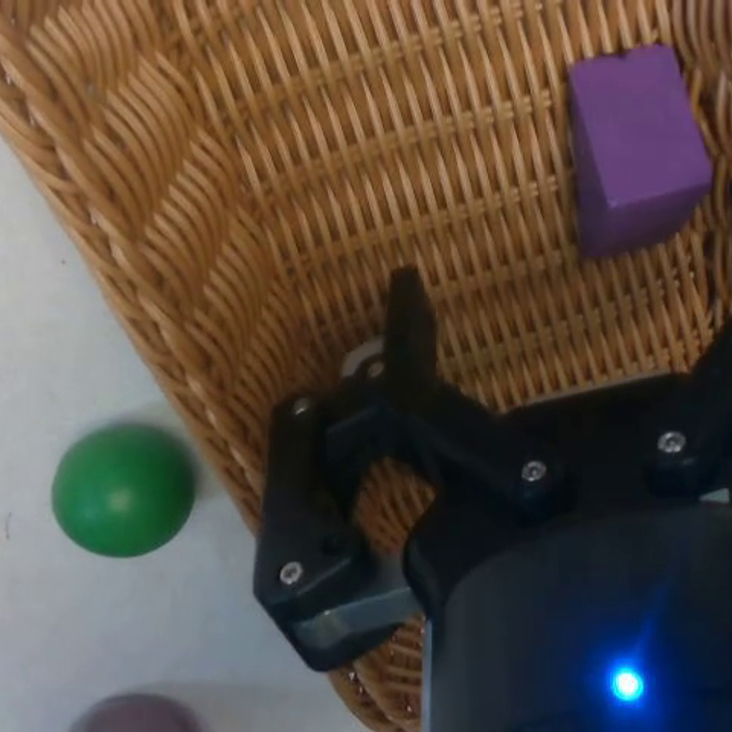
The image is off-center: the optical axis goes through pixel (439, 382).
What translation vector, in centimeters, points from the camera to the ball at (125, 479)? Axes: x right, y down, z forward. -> (-9.9, 3.1, 29.4)
